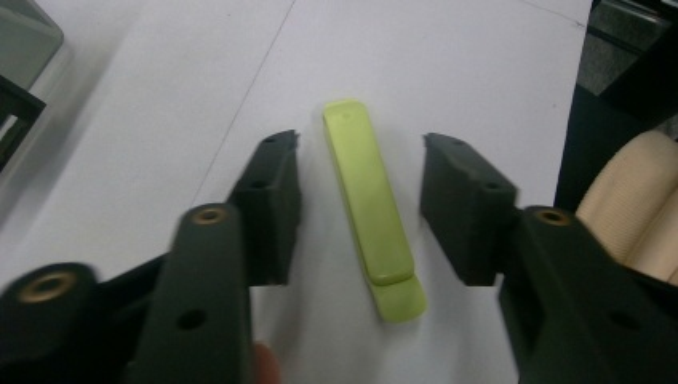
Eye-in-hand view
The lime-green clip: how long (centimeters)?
6.7

